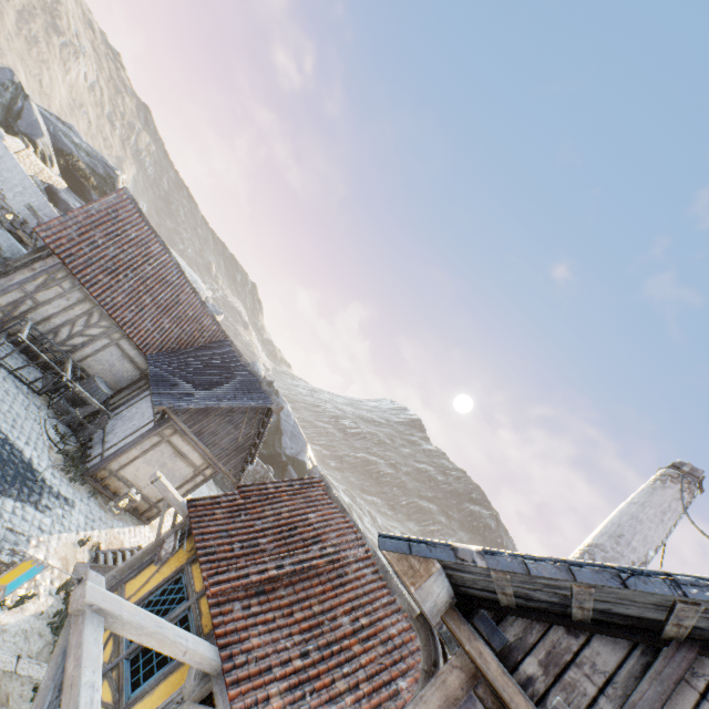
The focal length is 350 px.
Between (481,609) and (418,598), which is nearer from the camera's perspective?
(418,598)

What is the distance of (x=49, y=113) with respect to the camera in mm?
30406

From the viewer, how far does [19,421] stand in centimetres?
990

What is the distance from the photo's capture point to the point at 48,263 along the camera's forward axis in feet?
38.6

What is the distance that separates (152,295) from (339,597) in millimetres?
13363

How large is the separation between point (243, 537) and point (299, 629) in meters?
2.29

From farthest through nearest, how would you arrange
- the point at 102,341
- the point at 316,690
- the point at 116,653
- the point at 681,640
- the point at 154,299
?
the point at 154,299
the point at 102,341
the point at 116,653
the point at 316,690
the point at 681,640

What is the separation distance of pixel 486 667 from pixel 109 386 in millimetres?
15542

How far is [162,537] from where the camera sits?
26.9ft

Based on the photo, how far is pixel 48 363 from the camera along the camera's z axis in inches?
490

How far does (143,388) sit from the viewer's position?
46.3 ft

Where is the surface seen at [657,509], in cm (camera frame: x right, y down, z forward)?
(604, 308, 707)

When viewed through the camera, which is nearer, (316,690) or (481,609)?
(481,609)

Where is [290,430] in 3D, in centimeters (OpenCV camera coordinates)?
(-583, 695, 3247)

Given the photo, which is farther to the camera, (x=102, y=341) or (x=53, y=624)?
(x=102, y=341)

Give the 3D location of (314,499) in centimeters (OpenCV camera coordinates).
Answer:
(-111, 397, 973)

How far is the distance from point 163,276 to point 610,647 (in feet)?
57.1

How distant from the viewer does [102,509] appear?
35.4 ft

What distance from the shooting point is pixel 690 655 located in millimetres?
2070

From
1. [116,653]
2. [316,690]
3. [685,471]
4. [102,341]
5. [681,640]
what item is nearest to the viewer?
[681,640]

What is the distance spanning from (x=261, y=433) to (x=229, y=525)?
5.27 m

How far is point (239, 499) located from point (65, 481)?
5418mm

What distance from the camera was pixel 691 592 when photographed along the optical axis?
1.81 metres
